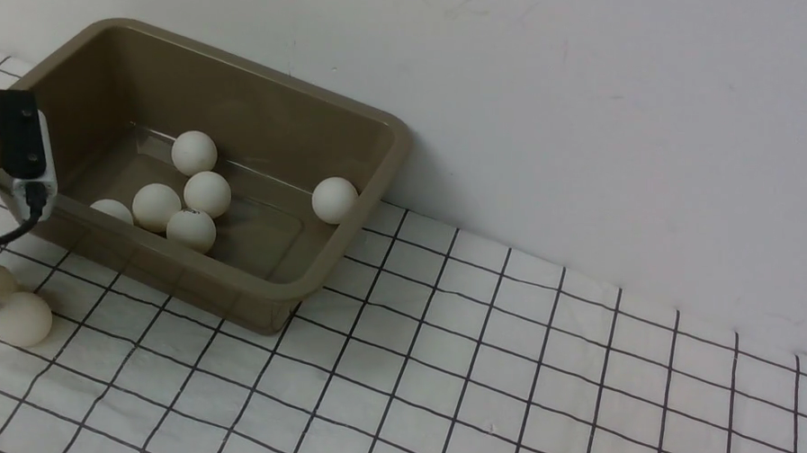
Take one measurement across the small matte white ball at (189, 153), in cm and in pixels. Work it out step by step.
Physical span ≈ 3.9 cm
Opposite edges: (172, 153), (217, 153)
Span in the image = 217 − 172 = 45 px
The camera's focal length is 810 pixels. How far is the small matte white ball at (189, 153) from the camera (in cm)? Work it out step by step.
Distance = focal length × physical span ÷ span in the image = 810 × 3.9 ÷ 45 = 70.2 cm
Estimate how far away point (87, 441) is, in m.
0.563
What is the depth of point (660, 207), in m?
0.623
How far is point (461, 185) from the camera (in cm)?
69.2
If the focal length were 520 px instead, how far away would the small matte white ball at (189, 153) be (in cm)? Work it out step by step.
Distance = focal length × physical span ÷ span in the image = 520 × 3.9 ÷ 45 = 45.1 cm
